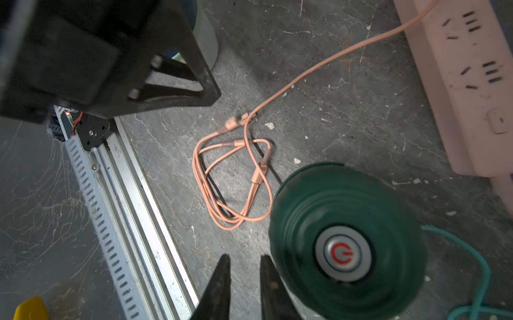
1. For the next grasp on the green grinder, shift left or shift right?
right
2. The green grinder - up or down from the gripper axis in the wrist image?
up
